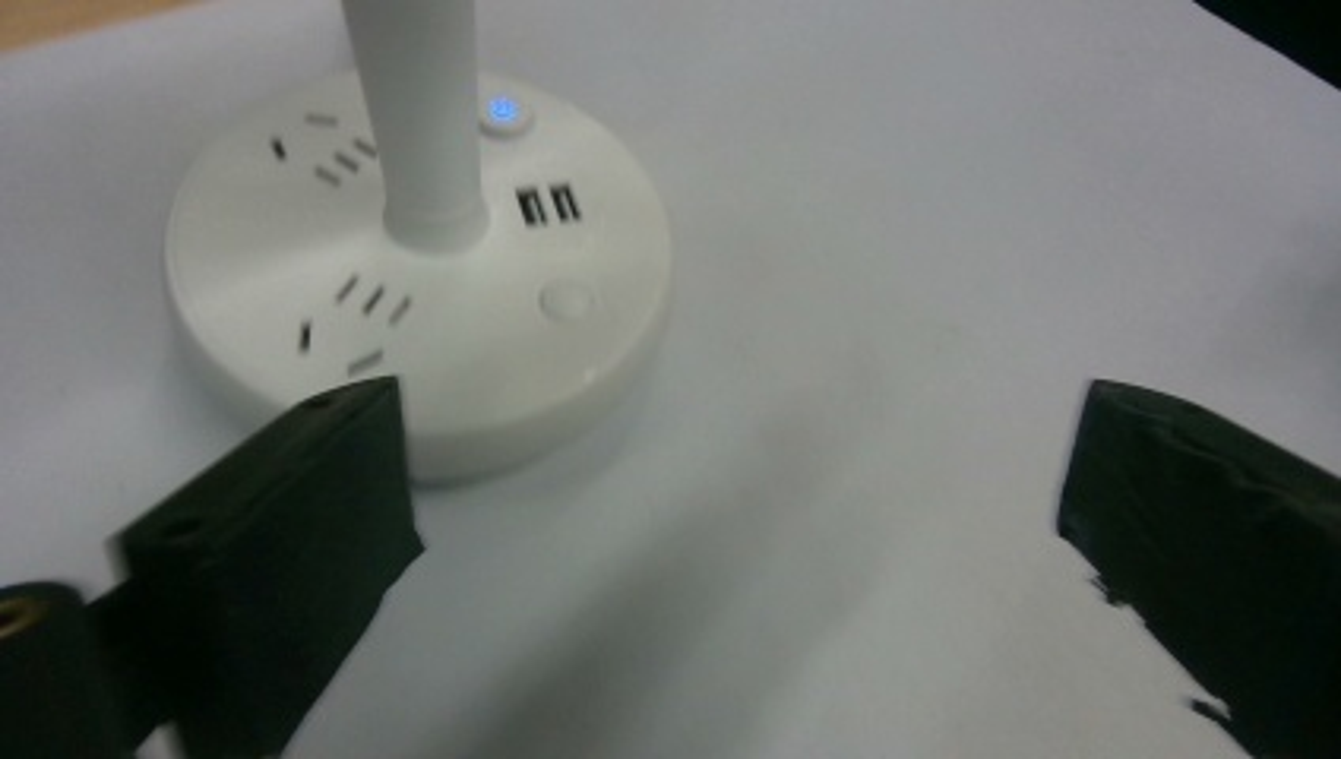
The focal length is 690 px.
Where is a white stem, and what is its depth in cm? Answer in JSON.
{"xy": [412, 36], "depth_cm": 11.5}
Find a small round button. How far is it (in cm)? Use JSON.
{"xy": [564, 295], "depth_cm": 16.1}
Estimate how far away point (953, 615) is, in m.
0.171
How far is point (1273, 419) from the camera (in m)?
0.229
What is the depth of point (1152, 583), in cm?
7.3
